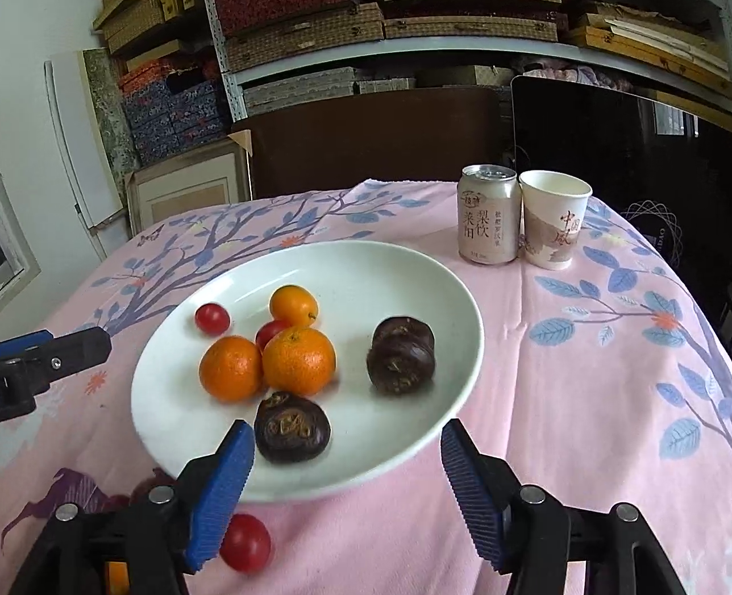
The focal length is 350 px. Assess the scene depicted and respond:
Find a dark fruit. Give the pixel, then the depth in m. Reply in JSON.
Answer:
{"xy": [291, 428], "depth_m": 0.175}

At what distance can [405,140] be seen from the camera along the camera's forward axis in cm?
101.1

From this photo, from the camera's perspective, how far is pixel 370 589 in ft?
0.40

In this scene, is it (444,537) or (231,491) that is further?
(444,537)

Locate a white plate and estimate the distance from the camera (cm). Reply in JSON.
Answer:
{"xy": [364, 267], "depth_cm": 32.1}

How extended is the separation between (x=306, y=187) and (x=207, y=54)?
1014mm

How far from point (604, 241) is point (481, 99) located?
77.5cm

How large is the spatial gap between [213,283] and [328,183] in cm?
90.1

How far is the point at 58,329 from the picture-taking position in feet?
1.18

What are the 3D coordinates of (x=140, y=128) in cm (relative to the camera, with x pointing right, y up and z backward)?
(-98.9, 79.6, -120.1)

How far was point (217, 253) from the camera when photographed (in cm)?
45.3

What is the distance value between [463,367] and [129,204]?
1.56 m

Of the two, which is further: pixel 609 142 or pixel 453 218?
pixel 609 142

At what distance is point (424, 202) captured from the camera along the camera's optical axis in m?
0.48

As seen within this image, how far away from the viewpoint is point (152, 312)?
0.35m

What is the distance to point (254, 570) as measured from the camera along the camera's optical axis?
0.410 feet

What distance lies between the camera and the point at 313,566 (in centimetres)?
13.4

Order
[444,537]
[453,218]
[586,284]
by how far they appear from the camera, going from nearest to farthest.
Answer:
1. [444,537]
2. [586,284]
3. [453,218]

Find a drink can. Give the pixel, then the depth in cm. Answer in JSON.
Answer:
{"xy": [487, 213], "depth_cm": 30.3}

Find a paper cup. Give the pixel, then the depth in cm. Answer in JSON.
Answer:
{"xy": [554, 219], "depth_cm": 27.8}

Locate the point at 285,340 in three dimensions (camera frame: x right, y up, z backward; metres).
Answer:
(-0.049, -0.026, -0.208)
